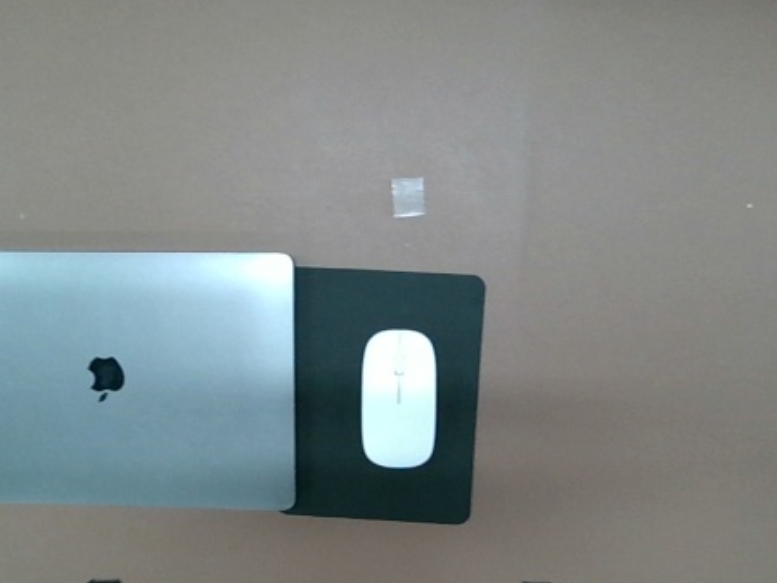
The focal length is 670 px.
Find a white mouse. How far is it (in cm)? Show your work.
Pixel: (400, 358)
Edge pixels: (398, 329), (398, 467)
Size in the image = 467 - 329 = 138 px
Real size ~ 11.4 cm
Distance from the camera = focal length * real size / size in the image = 670 * 11.4 / 138 = 55.3 cm
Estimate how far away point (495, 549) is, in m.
0.560
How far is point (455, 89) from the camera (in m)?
0.514
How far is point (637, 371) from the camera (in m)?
0.536
